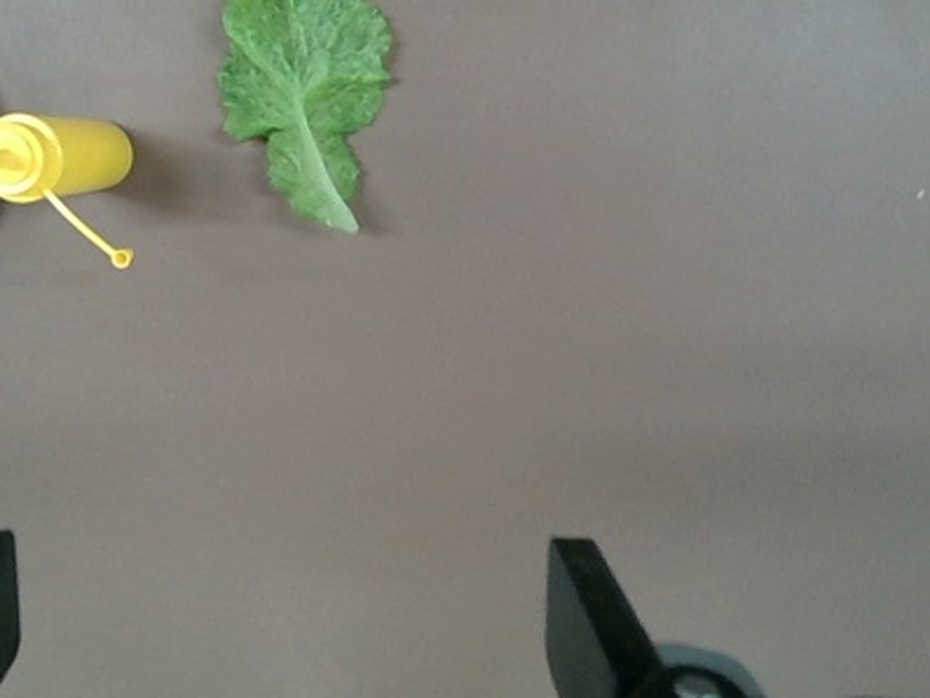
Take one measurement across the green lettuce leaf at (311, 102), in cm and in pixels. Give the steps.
Real size ≈ 10.5 cm
Edge pixels: (221, 96), (378, 108)
Size in the image = √((378 - 221)² + (108 - 96)²) = 157 px
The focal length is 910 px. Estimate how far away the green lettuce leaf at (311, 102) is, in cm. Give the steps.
Depth = focal length · real size / size in the image = 910 · 10.5 / 157 = 60.9 cm
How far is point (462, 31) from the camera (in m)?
0.605
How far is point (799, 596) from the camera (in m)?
0.629
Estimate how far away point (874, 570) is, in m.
0.624
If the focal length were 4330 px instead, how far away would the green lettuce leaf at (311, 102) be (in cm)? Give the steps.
Depth = focal length · real size / size in the image = 4330 · 10.5 / 157 = 289.6 cm
